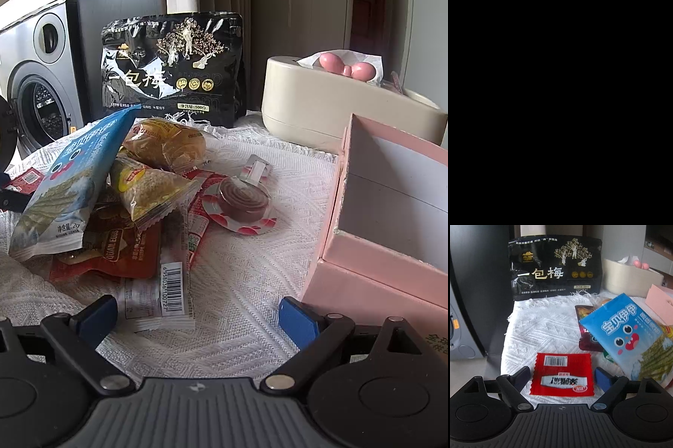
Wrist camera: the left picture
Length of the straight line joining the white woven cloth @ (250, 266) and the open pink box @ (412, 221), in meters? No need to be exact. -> 0.17m
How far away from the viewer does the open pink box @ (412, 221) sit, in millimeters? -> I'd estimate 221mm.
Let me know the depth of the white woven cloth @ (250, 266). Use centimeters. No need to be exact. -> That's 18cm.
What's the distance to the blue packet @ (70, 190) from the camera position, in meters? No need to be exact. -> 0.16m, roughly.
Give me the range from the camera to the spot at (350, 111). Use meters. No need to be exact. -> It's 0.27m away.
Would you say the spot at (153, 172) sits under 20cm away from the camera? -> yes
